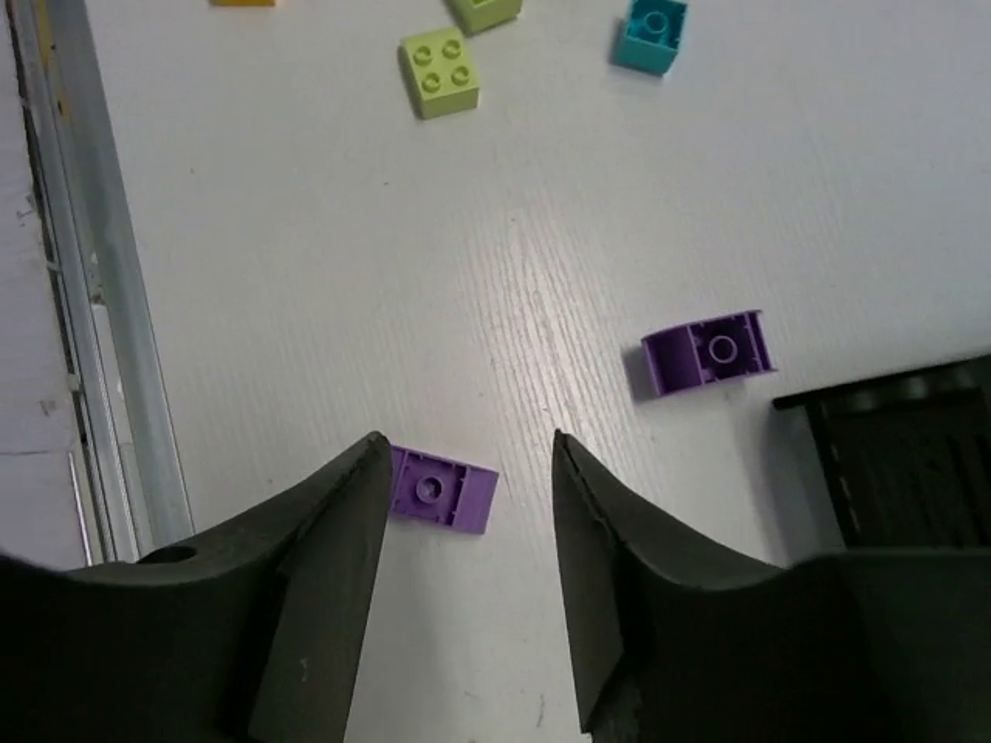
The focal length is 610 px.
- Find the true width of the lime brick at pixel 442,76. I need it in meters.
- 0.036 m or so.
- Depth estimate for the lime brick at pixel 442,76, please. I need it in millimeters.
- Looks like 321 mm.
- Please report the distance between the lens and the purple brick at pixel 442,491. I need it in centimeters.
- Roughly 29.2 cm from the viewpoint.
